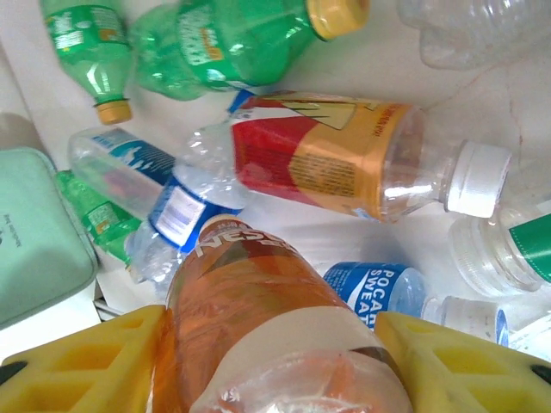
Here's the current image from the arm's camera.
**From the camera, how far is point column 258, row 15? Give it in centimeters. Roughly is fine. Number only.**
16

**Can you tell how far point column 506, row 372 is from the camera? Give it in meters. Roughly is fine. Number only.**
0.06

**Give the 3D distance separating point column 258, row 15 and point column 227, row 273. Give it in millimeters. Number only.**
130

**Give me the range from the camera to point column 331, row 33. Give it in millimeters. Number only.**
156

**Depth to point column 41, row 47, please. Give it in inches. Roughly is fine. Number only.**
18

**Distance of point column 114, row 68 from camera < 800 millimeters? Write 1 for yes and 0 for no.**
1

